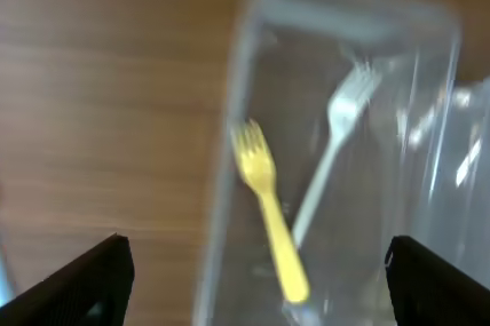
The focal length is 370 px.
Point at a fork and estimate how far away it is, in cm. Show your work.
Position in the image: (254, 159)
Endpoints: (243, 126), (301, 301)
Span in the image = √((301 - 243)² + (301 - 126)²) = 184 px
Real span ≈ 15.8 cm
Depth = focal length · real span / span in the image = 370 · 15.8 / 184 = 31.8 cm
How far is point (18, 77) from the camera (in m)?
0.274
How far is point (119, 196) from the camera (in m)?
0.293
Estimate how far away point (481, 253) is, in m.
0.357
